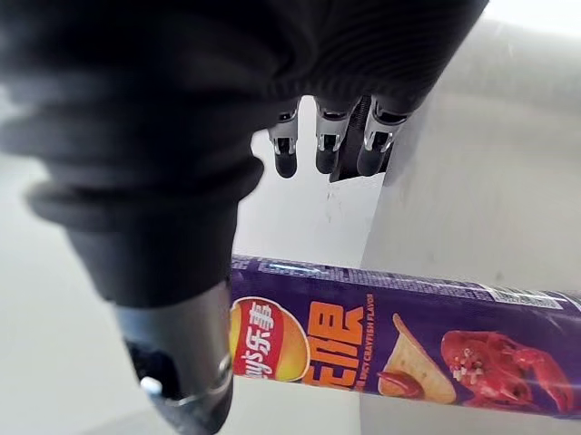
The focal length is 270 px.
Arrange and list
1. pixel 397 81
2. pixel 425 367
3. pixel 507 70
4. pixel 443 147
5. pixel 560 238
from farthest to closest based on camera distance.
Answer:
1. pixel 443 147
2. pixel 507 70
3. pixel 560 238
4. pixel 425 367
5. pixel 397 81

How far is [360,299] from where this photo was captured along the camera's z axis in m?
0.128

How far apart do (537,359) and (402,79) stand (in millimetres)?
137

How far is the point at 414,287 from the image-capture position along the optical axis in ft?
0.440

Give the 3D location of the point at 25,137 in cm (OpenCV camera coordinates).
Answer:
(-4.4, -1.6, 4.7)

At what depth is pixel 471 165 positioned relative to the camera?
30.0cm

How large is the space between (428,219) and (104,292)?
425mm

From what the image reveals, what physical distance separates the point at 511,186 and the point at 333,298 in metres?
0.211

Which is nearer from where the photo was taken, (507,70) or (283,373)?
(283,373)

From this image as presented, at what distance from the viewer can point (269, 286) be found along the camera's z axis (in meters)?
0.130

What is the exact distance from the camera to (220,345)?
7.7cm

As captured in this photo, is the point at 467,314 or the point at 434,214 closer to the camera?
the point at 467,314

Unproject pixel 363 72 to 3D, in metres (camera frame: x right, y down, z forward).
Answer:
(0.021, -0.040, 0.070)

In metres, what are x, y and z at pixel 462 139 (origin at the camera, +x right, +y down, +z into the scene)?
(0.214, -0.106, 0.328)

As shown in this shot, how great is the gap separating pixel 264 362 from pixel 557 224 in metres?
0.210

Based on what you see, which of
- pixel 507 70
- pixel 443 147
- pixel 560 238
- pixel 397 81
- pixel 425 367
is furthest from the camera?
pixel 443 147

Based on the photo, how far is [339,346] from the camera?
0.413 ft

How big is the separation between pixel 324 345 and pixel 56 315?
34.42 inches

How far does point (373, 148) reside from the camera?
159mm

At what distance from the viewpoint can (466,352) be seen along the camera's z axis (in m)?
0.124

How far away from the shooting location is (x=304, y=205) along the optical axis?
0.873 meters

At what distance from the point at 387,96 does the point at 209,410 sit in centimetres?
11.2

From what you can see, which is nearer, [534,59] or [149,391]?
[149,391]
